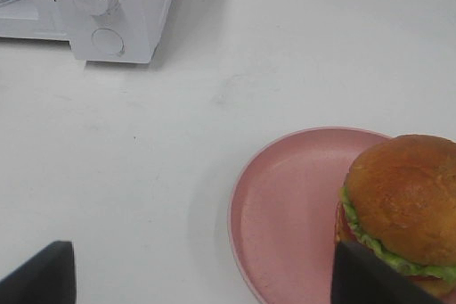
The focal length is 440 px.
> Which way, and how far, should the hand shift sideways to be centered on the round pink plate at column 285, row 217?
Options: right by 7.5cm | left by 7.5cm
right by 7.5cm
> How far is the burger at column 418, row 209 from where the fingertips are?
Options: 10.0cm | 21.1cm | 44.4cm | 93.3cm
21.1cm
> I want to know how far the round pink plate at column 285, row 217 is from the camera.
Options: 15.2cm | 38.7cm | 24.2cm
38.7cm
